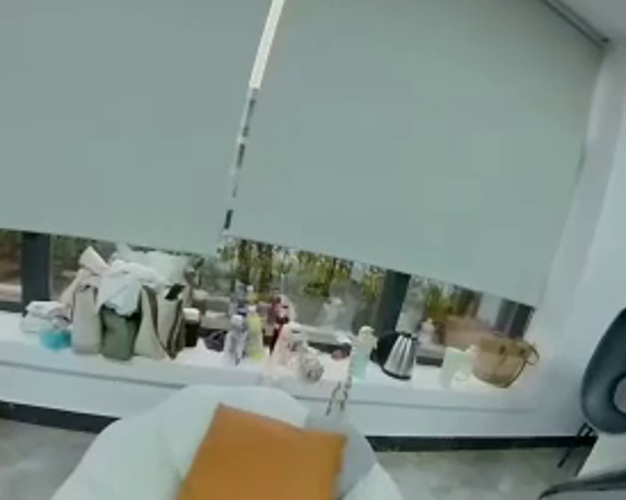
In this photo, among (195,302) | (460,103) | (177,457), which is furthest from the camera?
(195,302)

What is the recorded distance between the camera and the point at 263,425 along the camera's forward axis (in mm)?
874

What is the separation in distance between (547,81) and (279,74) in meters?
1.396

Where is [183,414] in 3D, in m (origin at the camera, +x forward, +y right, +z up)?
(0.917, -0.398, -0.470)

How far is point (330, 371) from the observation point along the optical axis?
1.461 m

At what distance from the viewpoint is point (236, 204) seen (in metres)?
1.430

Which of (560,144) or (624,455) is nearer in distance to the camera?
(624,455)

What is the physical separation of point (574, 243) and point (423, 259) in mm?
953

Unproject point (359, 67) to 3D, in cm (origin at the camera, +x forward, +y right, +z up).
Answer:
(146.8, 18.5, 78.8)

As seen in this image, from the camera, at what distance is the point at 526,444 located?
1.660 metres

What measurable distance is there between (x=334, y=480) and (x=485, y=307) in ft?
5.693

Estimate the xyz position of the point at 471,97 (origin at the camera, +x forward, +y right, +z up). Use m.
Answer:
(1.573, 0.729, 0.764)

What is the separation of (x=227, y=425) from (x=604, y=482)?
3.070 feet

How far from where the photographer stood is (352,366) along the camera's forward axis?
55.81 inches

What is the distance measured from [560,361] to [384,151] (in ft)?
4.946

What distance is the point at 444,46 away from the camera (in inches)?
60.00

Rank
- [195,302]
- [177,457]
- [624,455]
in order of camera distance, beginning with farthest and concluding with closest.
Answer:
[195,302] > [624,455] > [177,457]

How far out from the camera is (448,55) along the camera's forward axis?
153.2 centimetres

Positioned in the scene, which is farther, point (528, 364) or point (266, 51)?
point (528, 364)

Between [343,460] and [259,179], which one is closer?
[343,460]

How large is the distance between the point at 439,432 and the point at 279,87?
1.776 m

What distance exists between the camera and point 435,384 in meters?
1.536

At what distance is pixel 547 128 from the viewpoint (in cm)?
167.2
